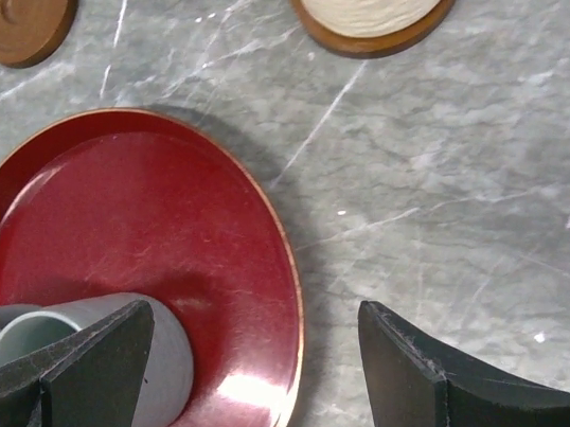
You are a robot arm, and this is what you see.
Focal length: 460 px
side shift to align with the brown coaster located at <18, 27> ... 207 mm left.
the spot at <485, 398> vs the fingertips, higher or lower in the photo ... Lower.
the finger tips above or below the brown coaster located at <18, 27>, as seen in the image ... Below.
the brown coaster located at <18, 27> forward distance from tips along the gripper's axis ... 306 mm.
